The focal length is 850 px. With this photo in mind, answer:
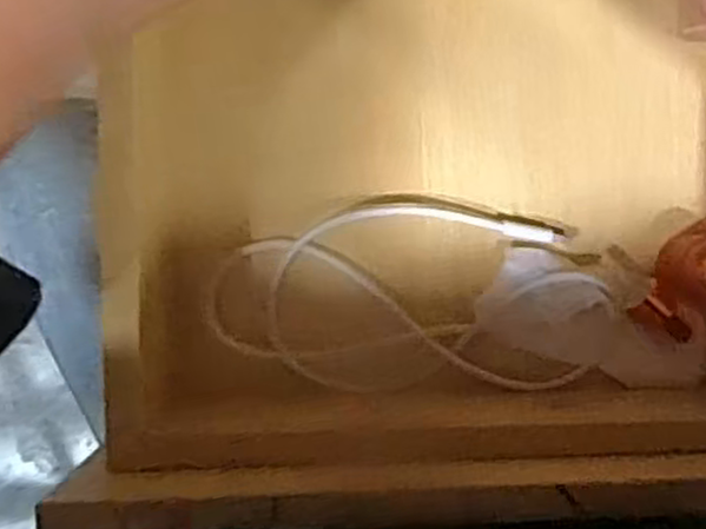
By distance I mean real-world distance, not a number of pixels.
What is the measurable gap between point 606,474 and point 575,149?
185mm

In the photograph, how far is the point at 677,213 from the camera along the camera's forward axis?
18.63 inches

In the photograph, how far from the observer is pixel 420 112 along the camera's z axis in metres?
0.474

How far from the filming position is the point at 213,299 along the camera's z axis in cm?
47.5

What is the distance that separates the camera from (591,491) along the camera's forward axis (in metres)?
0.391

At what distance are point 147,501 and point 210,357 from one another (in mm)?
119

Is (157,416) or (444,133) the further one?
(444,133)

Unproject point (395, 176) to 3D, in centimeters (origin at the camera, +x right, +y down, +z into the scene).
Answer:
(2.5, -5.0, 47.7)

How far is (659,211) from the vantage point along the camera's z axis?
47.5cm

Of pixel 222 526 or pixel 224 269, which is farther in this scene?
pixel 224 269

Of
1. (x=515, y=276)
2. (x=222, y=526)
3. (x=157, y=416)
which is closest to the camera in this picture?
(x=222, y=526)

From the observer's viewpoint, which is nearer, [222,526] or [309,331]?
[222,526]

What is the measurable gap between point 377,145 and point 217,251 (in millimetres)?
106

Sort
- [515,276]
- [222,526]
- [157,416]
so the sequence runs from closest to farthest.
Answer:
1. [222,526]
2. [157,416]
3. [515,276]

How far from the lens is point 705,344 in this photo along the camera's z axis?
0.464m

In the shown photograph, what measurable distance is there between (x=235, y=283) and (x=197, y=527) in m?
0.145

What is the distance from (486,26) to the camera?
46.8 cm

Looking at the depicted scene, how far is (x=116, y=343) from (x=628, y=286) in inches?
10.85

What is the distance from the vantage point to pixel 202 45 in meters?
0.469

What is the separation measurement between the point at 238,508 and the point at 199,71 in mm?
233

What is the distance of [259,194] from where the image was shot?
0.475 m

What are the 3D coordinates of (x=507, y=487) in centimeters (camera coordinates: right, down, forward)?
(7.4, 10.5, 39.4)

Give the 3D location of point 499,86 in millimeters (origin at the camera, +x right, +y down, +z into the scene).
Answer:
(83, -100, 469)
